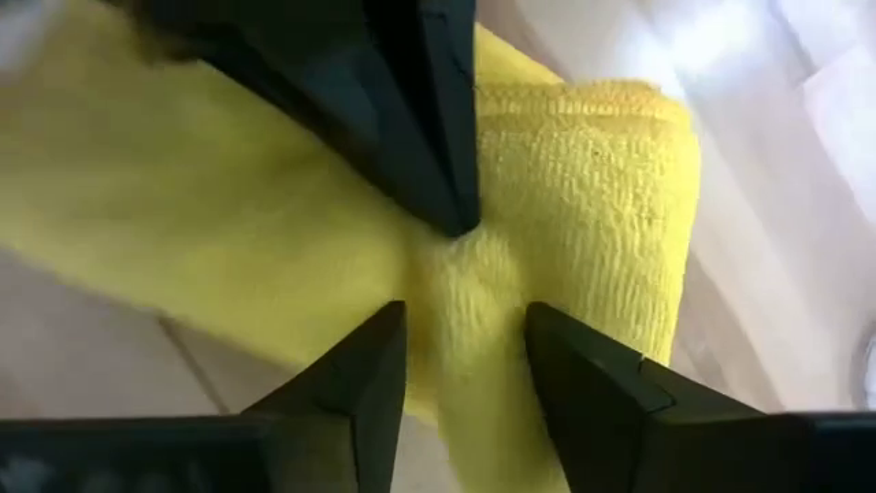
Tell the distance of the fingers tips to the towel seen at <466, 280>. 1.1 cm in a straight line.
